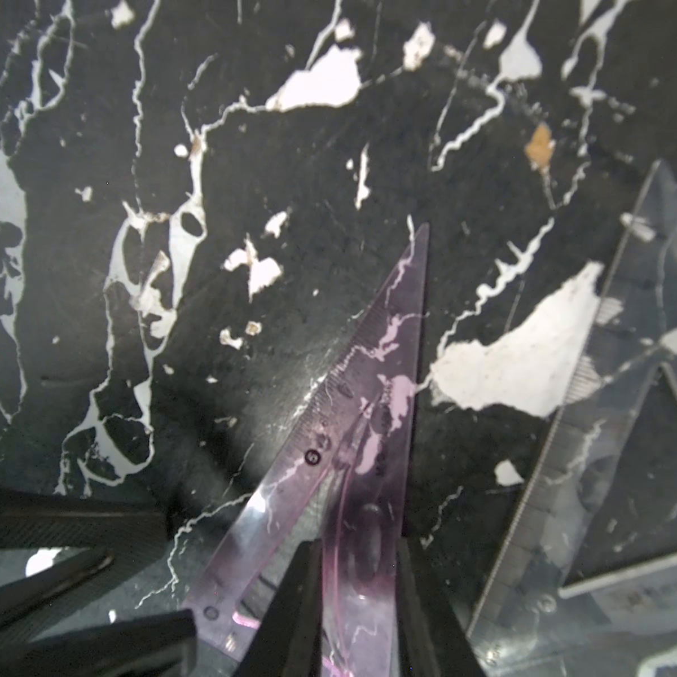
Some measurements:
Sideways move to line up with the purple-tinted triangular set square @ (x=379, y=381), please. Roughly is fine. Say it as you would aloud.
right: four millimetres
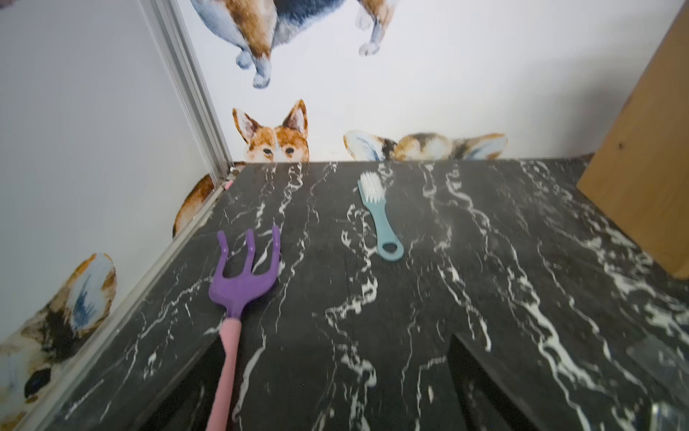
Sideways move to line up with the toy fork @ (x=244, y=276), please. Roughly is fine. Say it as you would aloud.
left: one hundred millimetres
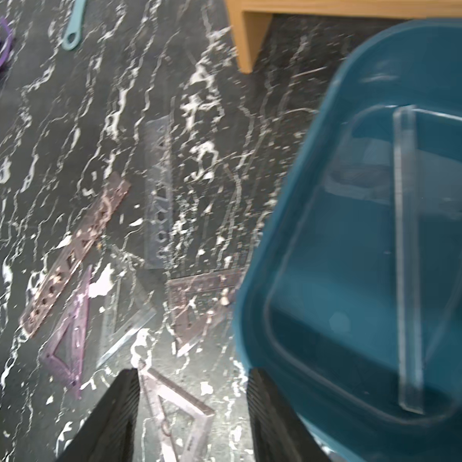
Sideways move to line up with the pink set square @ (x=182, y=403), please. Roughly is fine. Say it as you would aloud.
left: twelve millimetres
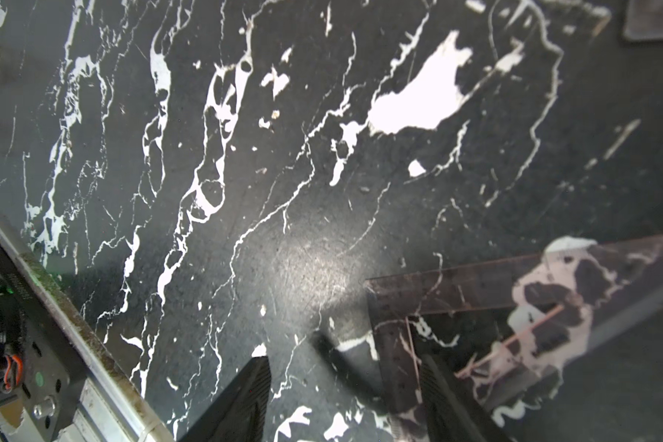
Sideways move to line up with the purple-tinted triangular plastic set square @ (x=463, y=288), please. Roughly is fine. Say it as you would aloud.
right: forty-three millimetres
